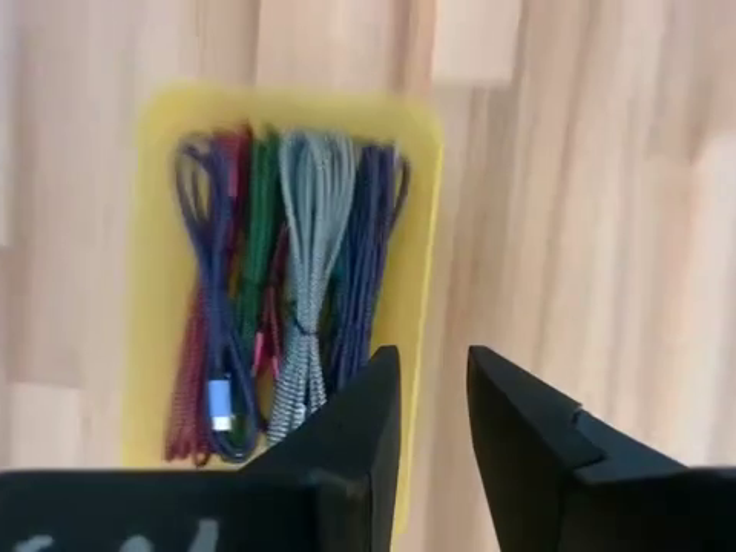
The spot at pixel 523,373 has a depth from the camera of 3.5 inches.
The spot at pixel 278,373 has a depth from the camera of 8.7 inches.
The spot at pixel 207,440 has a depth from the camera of 9.1 inches.
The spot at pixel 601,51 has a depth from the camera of 9.0 inches.
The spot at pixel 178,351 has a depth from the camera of 10.6 inches.
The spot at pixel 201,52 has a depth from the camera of 10.0 inches.
